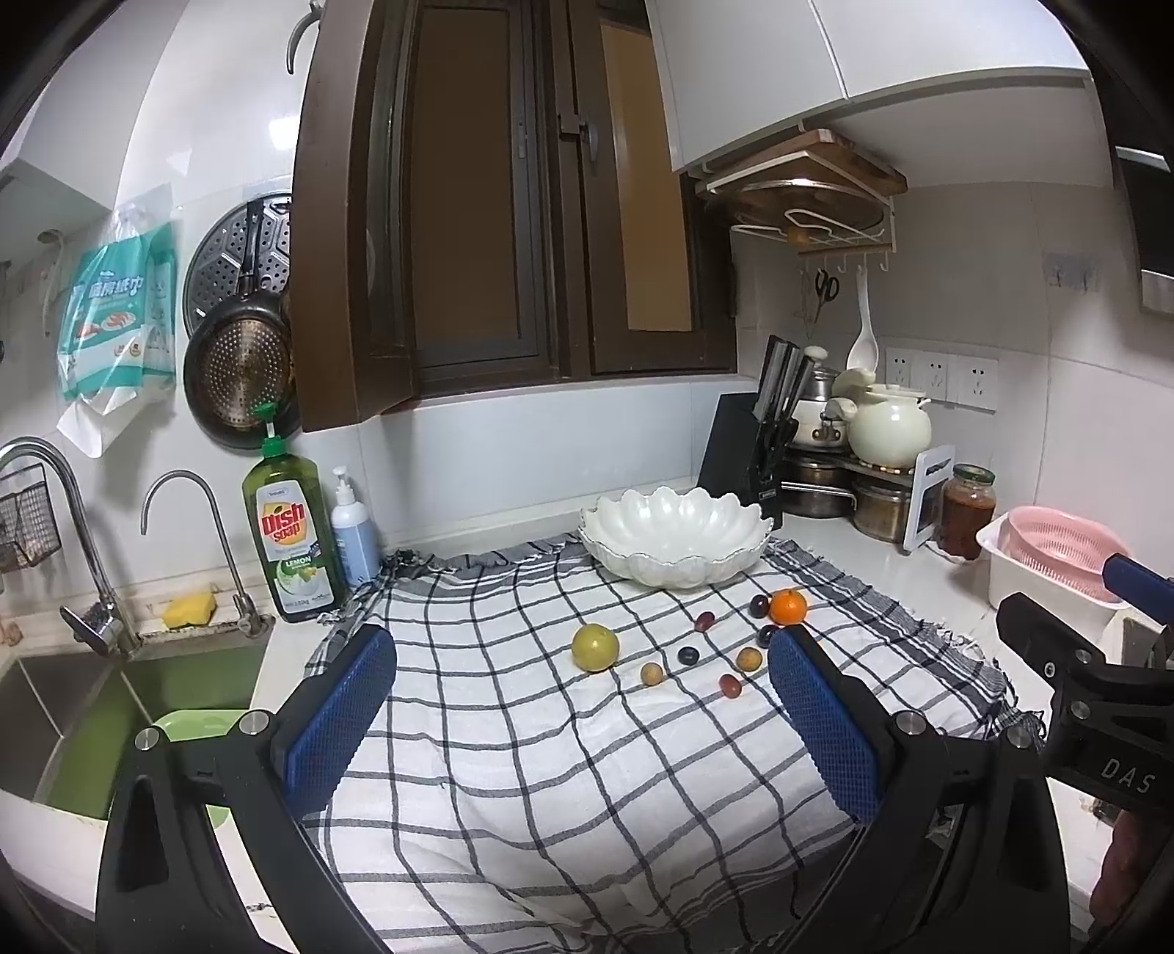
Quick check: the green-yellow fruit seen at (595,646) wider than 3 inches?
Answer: no
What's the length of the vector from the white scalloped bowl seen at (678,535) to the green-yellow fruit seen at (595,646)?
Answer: Close to 13 inches.
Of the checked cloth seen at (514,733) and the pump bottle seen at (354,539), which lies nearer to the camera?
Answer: The checked cloth is closer.
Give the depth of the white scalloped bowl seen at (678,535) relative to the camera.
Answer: It's roughly 28 inches from the lens.
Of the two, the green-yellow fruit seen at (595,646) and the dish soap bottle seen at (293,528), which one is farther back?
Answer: The dish soap bottle is further away.
